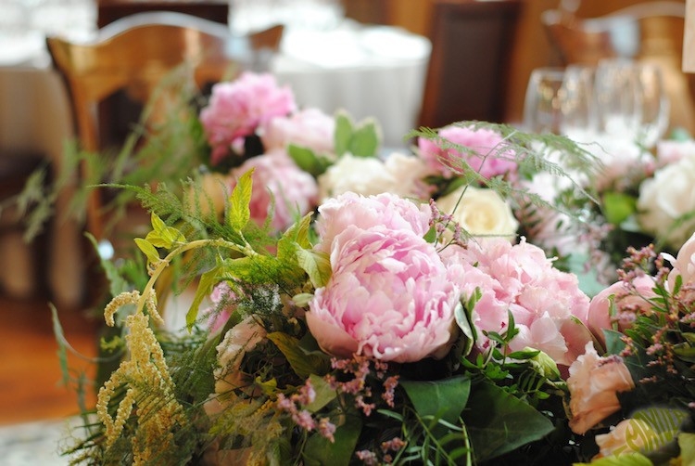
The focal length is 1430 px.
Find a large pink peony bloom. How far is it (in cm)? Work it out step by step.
Position in the image: (384, 290)
Edges: (360, 199), (402, 360)
Size in pixels = √((402 - 360)² + (360 - 199)²) = 166 px
Actual size ≈ 12.8 cm
Distance from the camera = focal length × actual size / size in pixels = 1430 × 12.8 / 166 = 110.3 cm
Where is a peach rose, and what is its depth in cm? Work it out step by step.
Position in the image: (596, 388)
Edges: (579, 433), (607, 356)
Size in pixels = √((607 - 579)² + (433 - 356)²) = 82 px
Actual size ≈ 6.3 cm
Distance from the camera = focal length × actual size / size in pixels = 1430 × 6.3 / 82 = 109.9 cm
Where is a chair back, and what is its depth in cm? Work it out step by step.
Position in the image: (146, 68)
Edges: (72, 101), (282, 27)
Size in pixels = √((282 - 72)² + (101 - 27)²) = 223 px
Actual size ≈ 37.8 cm
Distance from the camera = focal length × actual size / size in pixels = 1430 × 37.8 / 223 = 242.4 cm
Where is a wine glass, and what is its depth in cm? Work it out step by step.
Position in the image: (650, 104)
Edges: (649, 63), (652, 147)
Size in pixels = √((652 - 649)² + (147 - 63)²) = 84 px
Actual size ≈ 12.1 cm
Distance from the camera = focal length × actual size / size in pixels = 1430 × 12.1 / 84 = 206.0 cm
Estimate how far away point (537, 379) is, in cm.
115.0
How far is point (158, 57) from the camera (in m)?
2.439
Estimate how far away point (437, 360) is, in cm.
113.8
